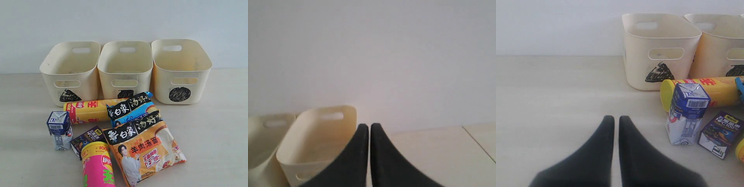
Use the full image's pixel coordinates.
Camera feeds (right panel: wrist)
Operator: I need to know which is nearer the camera, the spot at pixel [638, 56] or the carton located at [687, 113]. Use a full sentence.
Robot: Checking the spot at pixel [638, 56] against the carton located at [687, 113], the one with less depth is the carton located at [687, 113].
Operator: Which one is deeper in the image, the table located at [554, 101] or the spot at pixel [519, 35]? Use a full sentence.
Robot: Seen from the camera, of the spot at pixel [519, 35] and the table located at [554, 101] the further one is the spot at pixel [519, 35].
Operator: how far away is the spot at pixel [711, 175] from the camera in this shot
No need to be exact. Use a full sentence.
Robot: The distance between the lens and the spot at pixel [711, 175] is 31 centimetres.
Operator: Let me check the distance from the carton located at [687, 113] to the spot at pixel [611, 9]. No need to be exact. Use a full sentence.
Robot: As the crow flies, the carton located at [687, 113] to the spot at pixel [611, 9] is 44 centimetres.
Operator: How far from the camera would you say the spot at pixel [611, 9] is? No need to be exact. Use a full sentence.
Robot: By my estimate, the spot at pixel [611, 9] is 61 centimetres from the camera.
